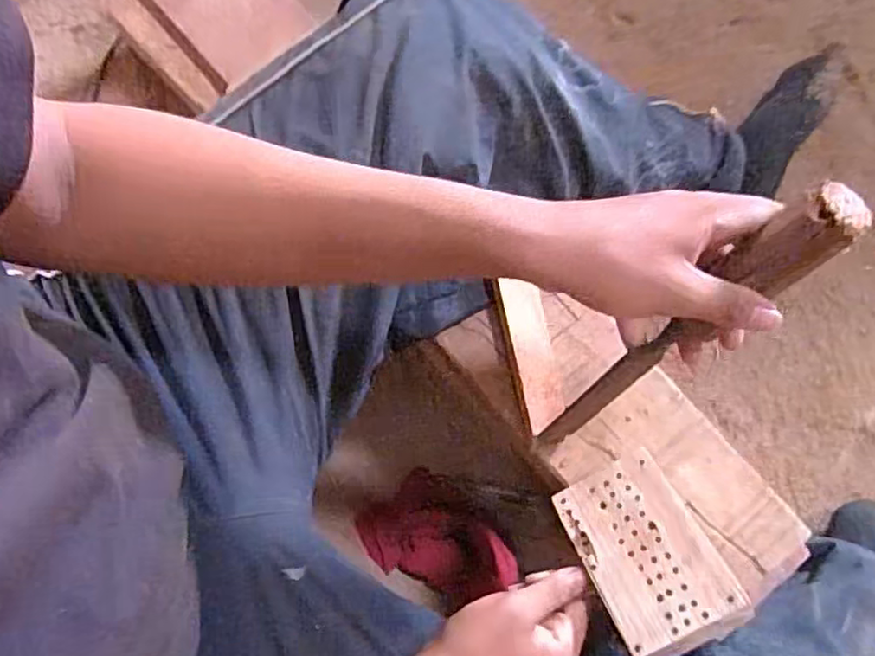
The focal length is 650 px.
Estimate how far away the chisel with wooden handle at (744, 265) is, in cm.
39.4
